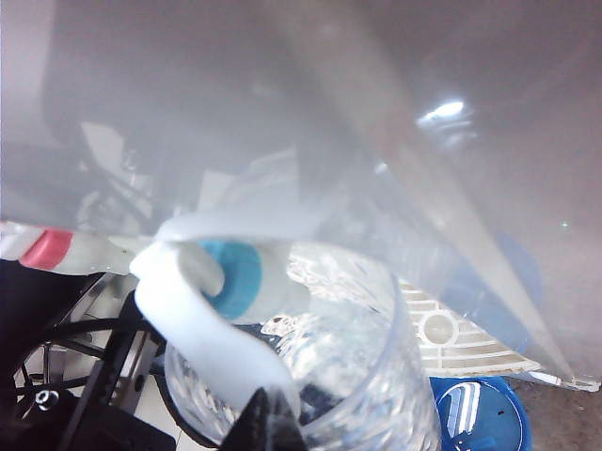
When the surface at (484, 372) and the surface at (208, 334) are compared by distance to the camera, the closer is the surface at (208, 334).
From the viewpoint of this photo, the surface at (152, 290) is 4 in away.
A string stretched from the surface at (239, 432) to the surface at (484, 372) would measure 8 in.
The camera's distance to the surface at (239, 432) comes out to 3 in.
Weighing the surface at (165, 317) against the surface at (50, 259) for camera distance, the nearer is the surface at (165, 317).
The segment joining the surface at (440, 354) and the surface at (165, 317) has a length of 8 in.
